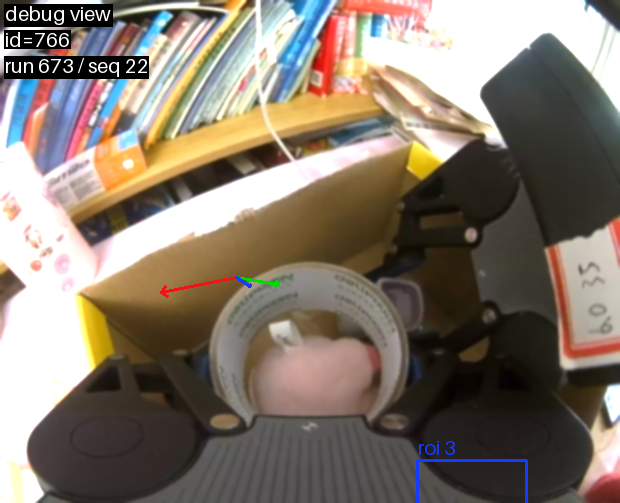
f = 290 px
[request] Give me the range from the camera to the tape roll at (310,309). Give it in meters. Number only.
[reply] 0.149
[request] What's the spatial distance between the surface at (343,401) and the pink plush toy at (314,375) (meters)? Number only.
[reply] 0.019
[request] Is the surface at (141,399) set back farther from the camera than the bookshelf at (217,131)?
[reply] No.
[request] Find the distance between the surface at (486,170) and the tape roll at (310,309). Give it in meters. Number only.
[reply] 0.113
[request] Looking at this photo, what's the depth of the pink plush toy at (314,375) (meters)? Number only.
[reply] 0.128
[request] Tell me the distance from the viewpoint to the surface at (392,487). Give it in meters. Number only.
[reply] 0.039
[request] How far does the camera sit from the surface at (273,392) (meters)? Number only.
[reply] 0.127
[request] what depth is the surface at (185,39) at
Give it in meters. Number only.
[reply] 0.239
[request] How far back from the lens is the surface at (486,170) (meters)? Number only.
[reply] 0.114
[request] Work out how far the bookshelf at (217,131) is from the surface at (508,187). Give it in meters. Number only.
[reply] 0.348
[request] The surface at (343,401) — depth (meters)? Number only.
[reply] 0.122
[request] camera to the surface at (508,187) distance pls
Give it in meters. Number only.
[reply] 0.102
